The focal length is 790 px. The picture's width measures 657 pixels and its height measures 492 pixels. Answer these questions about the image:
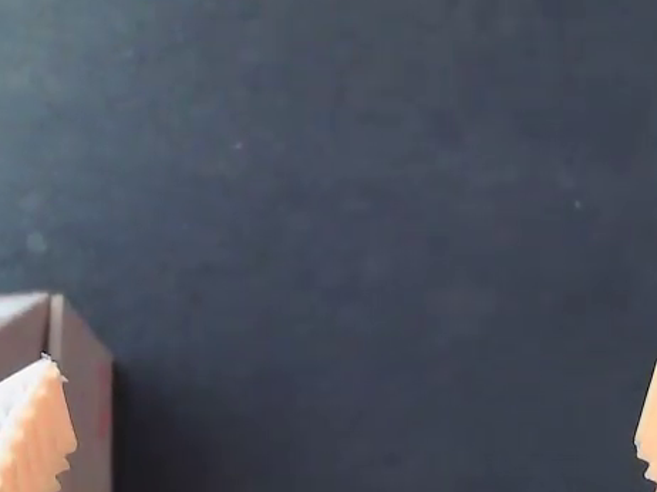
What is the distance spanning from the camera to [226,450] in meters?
0.406

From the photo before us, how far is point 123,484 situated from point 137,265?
5.23 inches

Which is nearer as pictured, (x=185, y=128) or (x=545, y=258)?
(x=545, y=258)

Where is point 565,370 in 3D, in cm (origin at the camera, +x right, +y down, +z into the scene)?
(13.2, 6.9, 41.8)

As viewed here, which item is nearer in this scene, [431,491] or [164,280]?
[431,491]

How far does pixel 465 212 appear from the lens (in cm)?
46.7

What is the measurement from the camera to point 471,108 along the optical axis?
503mm

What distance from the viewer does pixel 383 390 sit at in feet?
1.372

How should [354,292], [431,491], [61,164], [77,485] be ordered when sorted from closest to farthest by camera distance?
[77,485] < [431,491] < [354,292] < [61,164]

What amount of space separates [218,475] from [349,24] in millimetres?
323

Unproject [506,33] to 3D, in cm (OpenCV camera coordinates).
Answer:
(12.8, -15.4, 53.4)

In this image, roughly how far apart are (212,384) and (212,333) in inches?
1.20

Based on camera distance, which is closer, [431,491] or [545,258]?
[431,491]

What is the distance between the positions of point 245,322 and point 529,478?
0.180 m

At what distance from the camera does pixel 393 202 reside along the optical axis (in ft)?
1.548

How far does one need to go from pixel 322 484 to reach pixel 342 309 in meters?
0.101

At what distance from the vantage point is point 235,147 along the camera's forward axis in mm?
495

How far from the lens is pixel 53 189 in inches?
19.14

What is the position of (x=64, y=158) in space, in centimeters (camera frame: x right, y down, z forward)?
(-17.7, -5.9, 49.7)

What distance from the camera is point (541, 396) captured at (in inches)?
16.21

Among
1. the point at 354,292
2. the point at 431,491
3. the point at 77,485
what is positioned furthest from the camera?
the point at 354,292

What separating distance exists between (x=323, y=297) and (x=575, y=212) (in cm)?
16.4

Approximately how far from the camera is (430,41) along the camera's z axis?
20.94 inches
